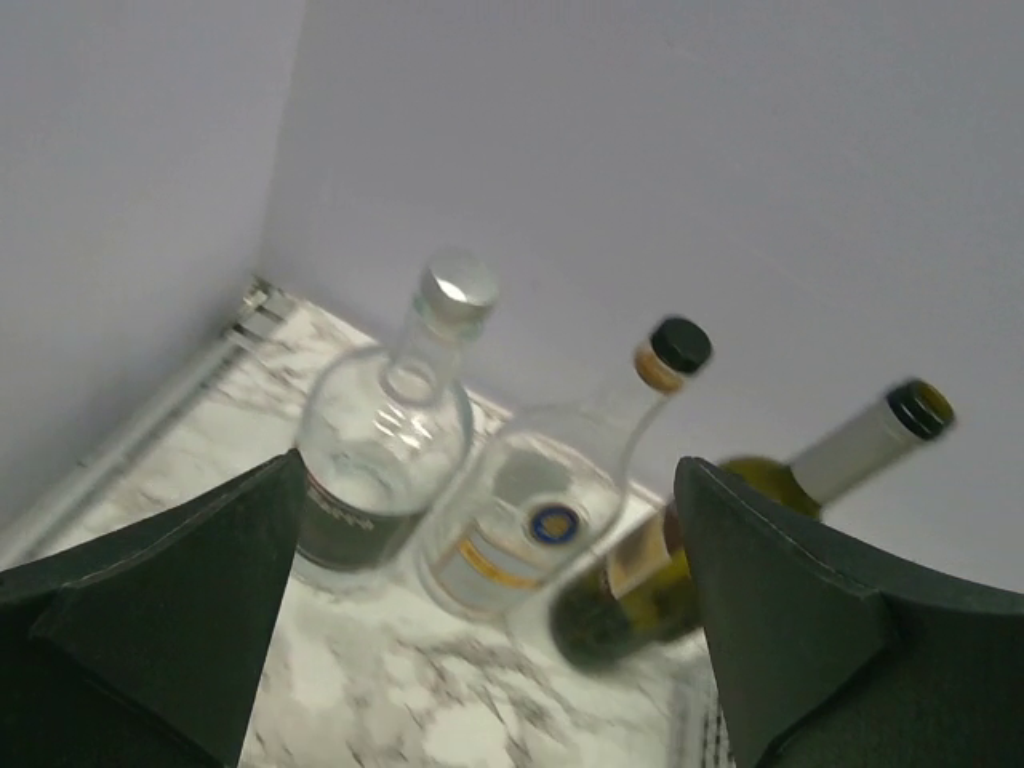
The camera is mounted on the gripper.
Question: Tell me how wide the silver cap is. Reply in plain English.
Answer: The true width of the silver cap is 3.1 cm.

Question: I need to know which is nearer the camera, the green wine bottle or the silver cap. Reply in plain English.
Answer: Of the green wine bottle and the silver cap, nearest the camera position is the silver cap.

